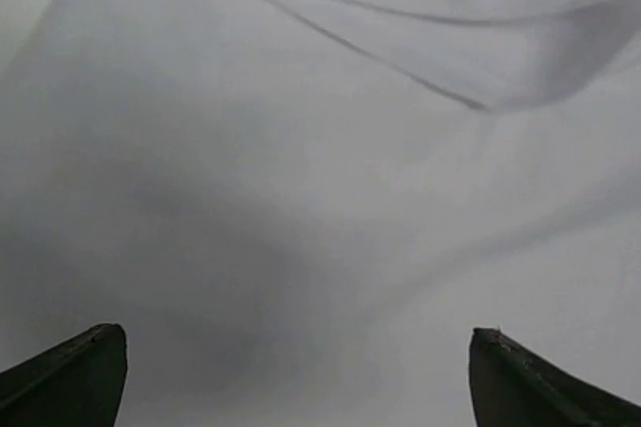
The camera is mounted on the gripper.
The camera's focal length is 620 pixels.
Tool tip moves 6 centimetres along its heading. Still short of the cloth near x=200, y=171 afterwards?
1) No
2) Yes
2
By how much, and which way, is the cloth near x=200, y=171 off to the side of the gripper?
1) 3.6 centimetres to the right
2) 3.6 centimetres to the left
2
